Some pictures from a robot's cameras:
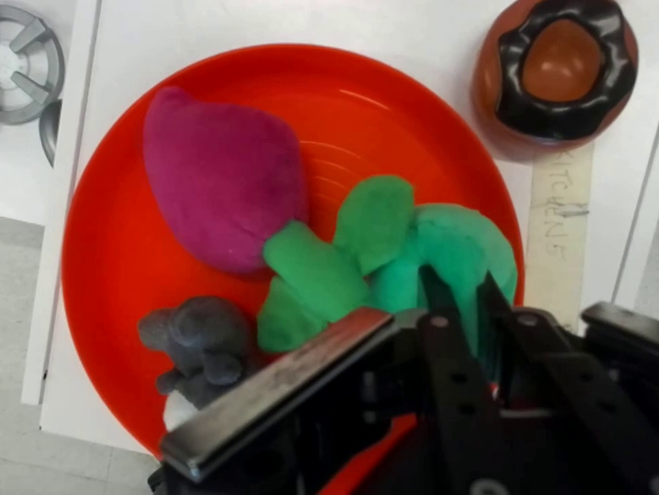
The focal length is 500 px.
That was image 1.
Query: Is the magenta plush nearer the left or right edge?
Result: left
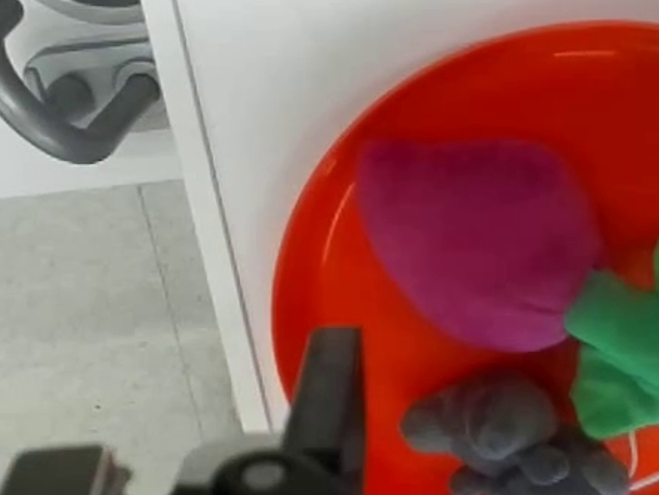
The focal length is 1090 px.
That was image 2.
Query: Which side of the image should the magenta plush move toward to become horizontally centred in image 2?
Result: left
